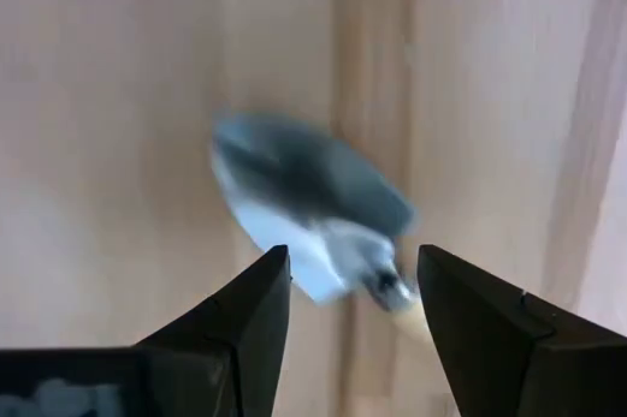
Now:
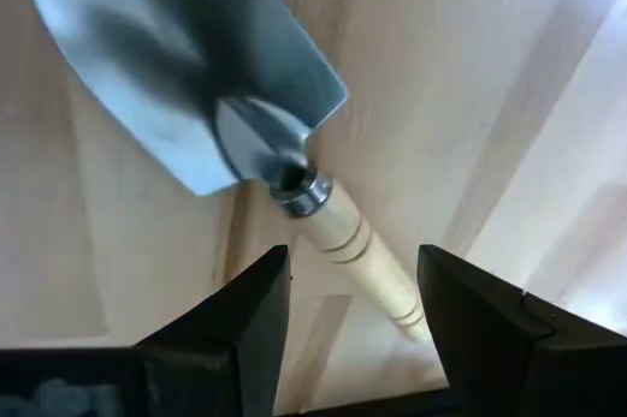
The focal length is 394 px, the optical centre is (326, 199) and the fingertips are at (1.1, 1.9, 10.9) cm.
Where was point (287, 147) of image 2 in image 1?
[377, 258]
